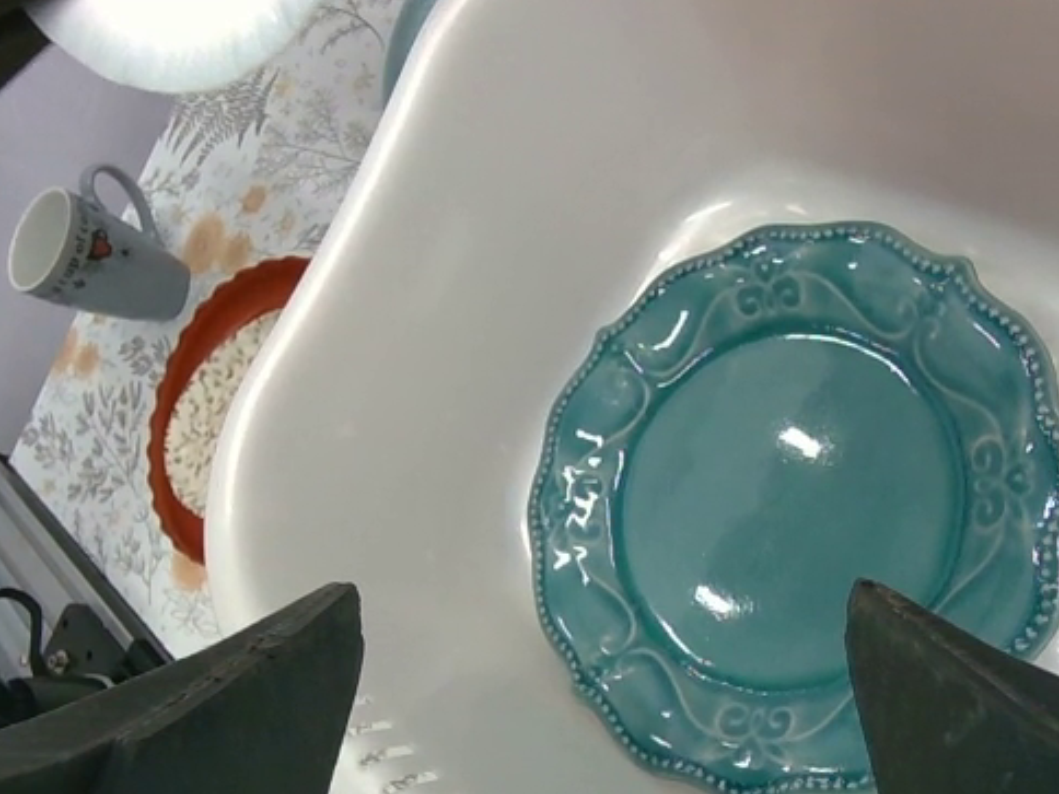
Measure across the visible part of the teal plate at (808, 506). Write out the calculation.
Physical size ≈ 19.8 cm
Opposite edges: (575, 680), (1026, 322)
Size in pixels = √((1026 − 575)² + (680 − 322)²) = 576 px
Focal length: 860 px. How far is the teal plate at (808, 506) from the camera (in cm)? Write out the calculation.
Distance from the camera = focal length × physical size / size in pixels = 860 × 19.8 / 576 = 29.6 cm
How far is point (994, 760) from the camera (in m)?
0.091
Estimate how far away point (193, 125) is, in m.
0.624
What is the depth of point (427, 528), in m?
0.353
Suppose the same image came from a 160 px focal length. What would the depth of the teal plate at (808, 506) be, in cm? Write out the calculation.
Distance from the camera = focal length × physical size / size in pixels = 160 × 19.8 / 576 = 5.5 cm
